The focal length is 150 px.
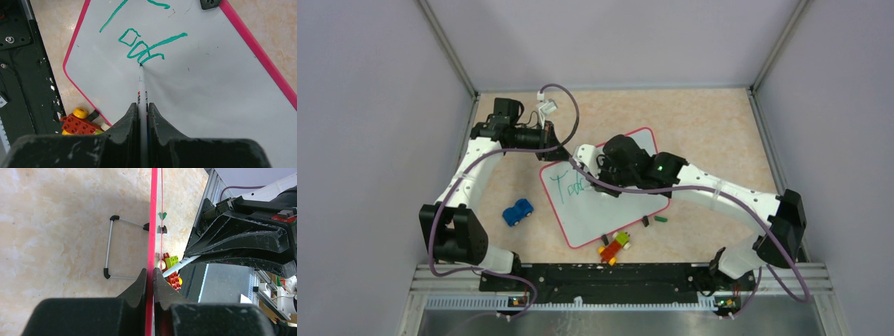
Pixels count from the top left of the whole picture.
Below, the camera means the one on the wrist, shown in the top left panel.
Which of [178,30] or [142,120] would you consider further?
[178,30]

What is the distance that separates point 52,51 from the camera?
1.037ft

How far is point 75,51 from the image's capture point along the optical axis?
0.776 ft

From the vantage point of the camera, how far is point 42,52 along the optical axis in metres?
0.313

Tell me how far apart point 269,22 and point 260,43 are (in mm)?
59

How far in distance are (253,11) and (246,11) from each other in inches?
0.73

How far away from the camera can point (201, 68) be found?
0.145m

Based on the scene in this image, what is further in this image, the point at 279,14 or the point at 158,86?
the point at 279,14

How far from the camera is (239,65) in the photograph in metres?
0.126

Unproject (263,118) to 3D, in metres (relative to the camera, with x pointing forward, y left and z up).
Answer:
(0.141, -0.108, -0.031)

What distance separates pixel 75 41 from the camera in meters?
0.223

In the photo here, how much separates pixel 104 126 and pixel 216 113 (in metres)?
0.225

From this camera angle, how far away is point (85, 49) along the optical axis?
22.1 centimetres

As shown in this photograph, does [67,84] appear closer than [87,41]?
No

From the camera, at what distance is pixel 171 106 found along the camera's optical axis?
19.5 centimetres

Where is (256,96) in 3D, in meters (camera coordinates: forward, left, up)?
(0.133, -0.096, -0.011)

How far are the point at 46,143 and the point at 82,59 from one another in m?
0.226

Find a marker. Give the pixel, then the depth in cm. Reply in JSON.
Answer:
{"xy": [141, 84], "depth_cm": 15.8}
